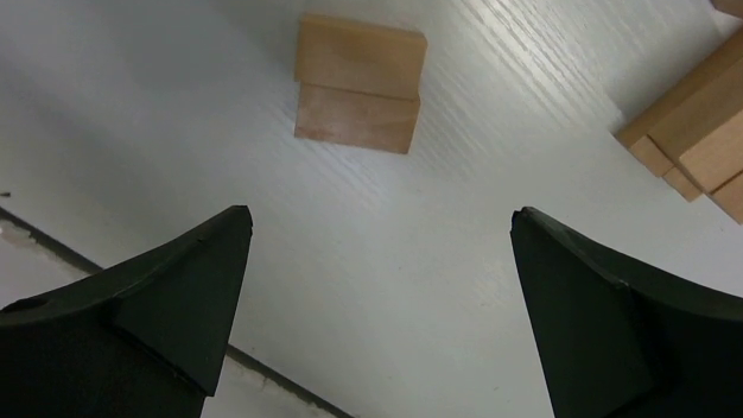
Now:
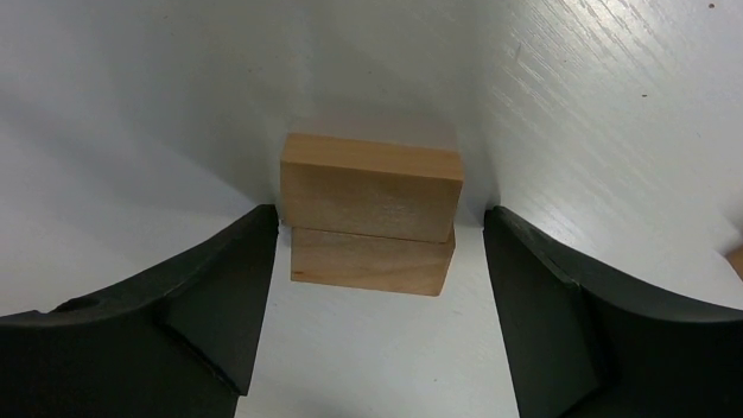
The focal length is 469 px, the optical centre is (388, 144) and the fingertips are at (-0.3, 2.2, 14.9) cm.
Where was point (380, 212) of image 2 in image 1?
[368, 72]
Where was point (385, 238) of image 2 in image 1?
[370, 95]
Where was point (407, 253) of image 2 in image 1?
[386, 110]
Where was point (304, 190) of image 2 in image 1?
[314, 48]
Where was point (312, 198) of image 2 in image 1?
[320, 57]
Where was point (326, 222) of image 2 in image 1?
[328, 80]
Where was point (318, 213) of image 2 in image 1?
[322, 72]
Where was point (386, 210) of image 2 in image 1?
[372, 70]
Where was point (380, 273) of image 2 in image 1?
[365, 128]
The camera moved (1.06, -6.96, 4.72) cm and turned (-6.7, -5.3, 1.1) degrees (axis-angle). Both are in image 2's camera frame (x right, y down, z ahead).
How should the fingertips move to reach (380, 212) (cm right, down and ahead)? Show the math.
Match in image 1: (368, 72)
Lens distortion: small
Without the rotation = (368, 72) rotated by (6.7, 5.3, -1.1) degrees = (410, 15)
Disparity in y = 15 - 212 = -197 px
Pixels from centre = 15 - 144 = -129 px
Depth = (focal length * move down - pixels from centre * move ahead) / disparity = (469 * (-6.96) - (-129) * 4.72) / (-197) = (-3264.24 - (-608.88)) / (-197) = -2655.36 / (-197) = 13.5 cm
Right of the camera = (x - centre x) * depth / focal length = (380 - 388) * 13.5 / 469 = -0.2 cm
Down from the camera = (y - centre y) * depth / focal length = (212 - 144) * 13.5 / 469 = 2.0 cm
From the fingertips = (right, down, depth) - fingertips = (-0.2, 2.0, 13.5) - (-0.3, 2.2, 14.9) = (0.1, -0.2, -1.4) cm
Would the fingertips close on that exact spot? maybe
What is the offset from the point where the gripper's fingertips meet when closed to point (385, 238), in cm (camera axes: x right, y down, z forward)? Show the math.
Match in image 1: (370, 95)
Lens distortion: small
Without the rotation = (370, 95) rotated by (6.7, 5.3, -1.1) degrees = (412, 38)
Disparity in y = 38 - 238 = -200 px
Pixels from centre = 38 - 144 = -106 px
Depth = (focal length * move down - pixels from centre * move ahead) / disparity = (469 * (-6.96) - (-106) * 4.72) / (-200) = (-3264.24 - (-500.32)) / (-200) = -2763.92 / (-200) = 13.8 cm
Right of the camera = (x - centre x) * depth / focal length = (385 - 388) * 13.8 / 469 = -0.1 cm
Down from the camera = (y - centre y) * depth / focal length = (238 - 144) * 13.8 / 469 = 2.8 cm
From the fingertips = (right, down, depth) - fingertips = (-0.1, 2.8, 13.8) - (-0.3, 2.2, 14.9) = (0.2, 0.6, -1.1) cm
Would the fingertips close on that exact spot? yes
